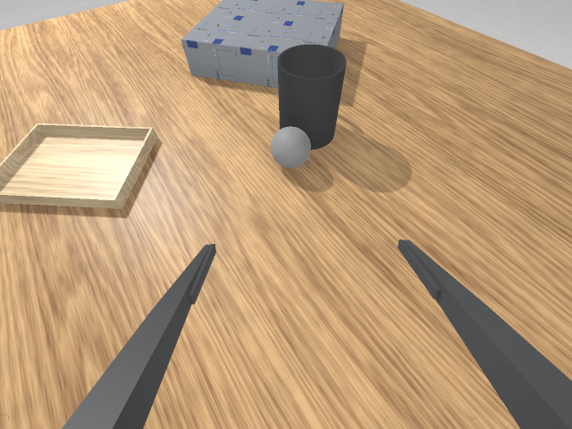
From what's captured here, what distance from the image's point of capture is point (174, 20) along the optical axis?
27.42 inches

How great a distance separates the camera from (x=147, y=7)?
0.74 m

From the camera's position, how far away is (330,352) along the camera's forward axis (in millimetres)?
266

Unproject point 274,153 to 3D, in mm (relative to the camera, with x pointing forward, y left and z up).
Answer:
(372, 15, 83)

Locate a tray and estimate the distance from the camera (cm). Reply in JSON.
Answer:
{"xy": [75, 165], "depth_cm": 40.6}

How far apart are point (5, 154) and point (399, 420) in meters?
0.62

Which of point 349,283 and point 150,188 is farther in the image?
point 150,188

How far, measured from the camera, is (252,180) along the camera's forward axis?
390 mm

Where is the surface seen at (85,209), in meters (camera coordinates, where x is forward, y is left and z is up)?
(0.364, 0.265, 0.007)

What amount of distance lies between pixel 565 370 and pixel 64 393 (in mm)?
459

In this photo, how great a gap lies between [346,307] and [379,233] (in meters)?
0.10

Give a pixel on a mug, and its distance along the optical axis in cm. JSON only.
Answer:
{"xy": [311, 95], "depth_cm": 34.9}

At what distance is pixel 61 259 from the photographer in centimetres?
32.3

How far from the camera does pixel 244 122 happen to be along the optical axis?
18.24 inches

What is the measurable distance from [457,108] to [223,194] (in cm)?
42.8

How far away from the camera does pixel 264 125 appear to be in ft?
1.51

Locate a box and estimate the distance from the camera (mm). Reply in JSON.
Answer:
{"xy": [257, 37], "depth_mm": 497}

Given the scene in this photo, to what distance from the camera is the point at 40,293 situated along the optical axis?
11.83 inches

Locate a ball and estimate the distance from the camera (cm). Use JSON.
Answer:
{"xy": [290, 147], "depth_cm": 35.9}

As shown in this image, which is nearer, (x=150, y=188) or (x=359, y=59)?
(x=150, y=188)
